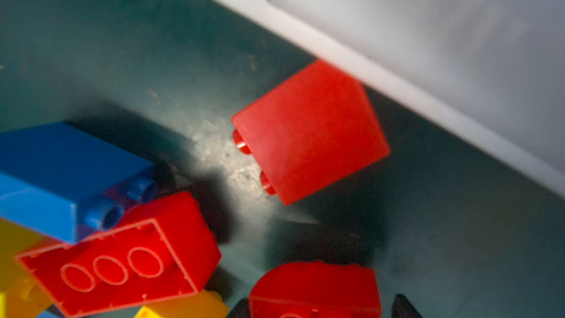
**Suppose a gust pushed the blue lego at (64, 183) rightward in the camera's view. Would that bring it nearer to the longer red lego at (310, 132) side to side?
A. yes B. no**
A

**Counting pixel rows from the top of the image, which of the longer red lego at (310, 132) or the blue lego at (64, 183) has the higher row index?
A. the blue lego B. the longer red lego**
A

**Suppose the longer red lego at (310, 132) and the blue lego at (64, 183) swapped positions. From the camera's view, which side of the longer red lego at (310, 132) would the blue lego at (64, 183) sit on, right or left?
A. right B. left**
A

